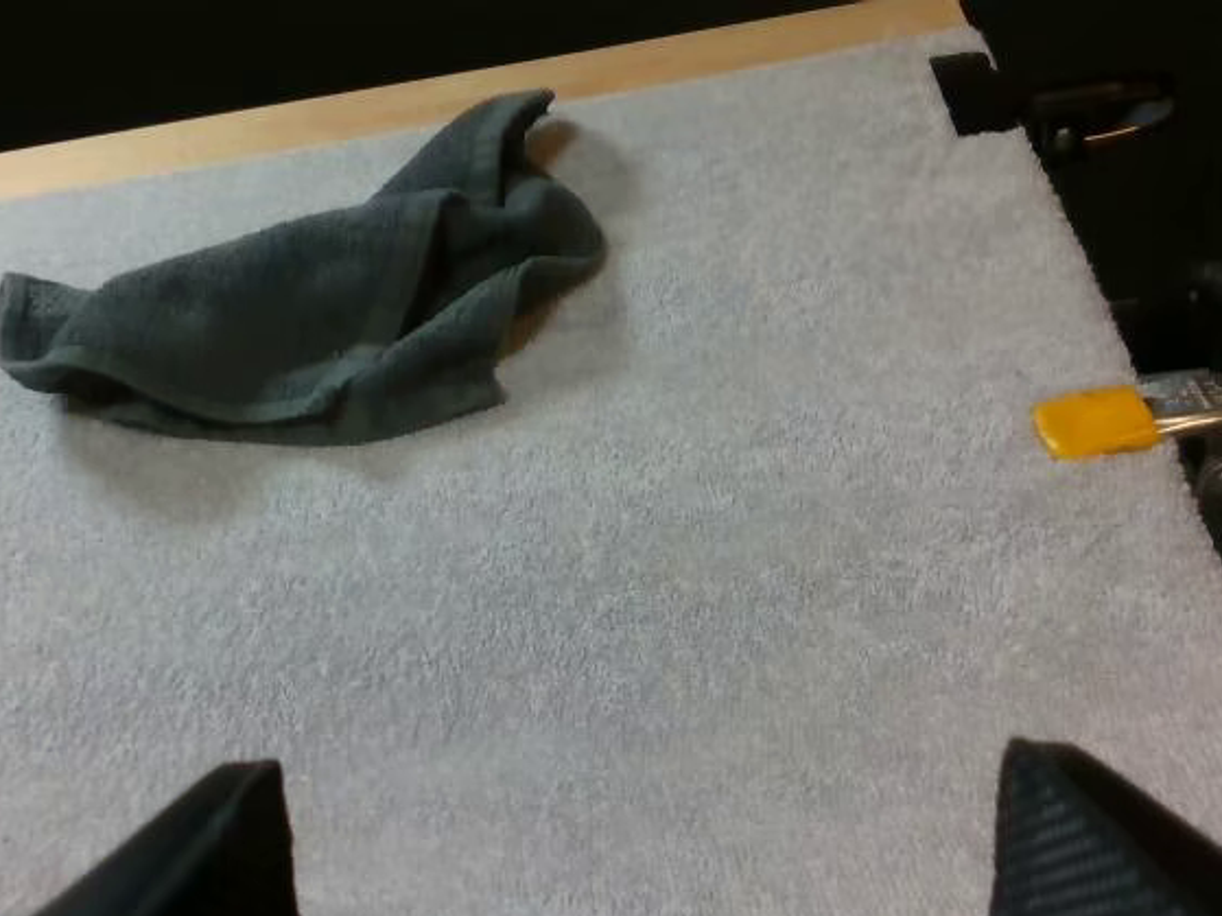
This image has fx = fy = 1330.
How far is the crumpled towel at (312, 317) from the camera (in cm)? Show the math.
True size ≈ 22.1 cm
Endpoints: (66, 406), (590, 217)
Apparent size = sqrt((590 - 66)^2 + (406 - 217)^2) = 557 px
Depth = focal length * true size / apparent size = 1330 * 22.1 / 557 = 52.8 cm
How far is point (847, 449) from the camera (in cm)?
44.2
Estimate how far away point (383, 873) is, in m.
0.354
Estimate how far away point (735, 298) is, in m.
0.505
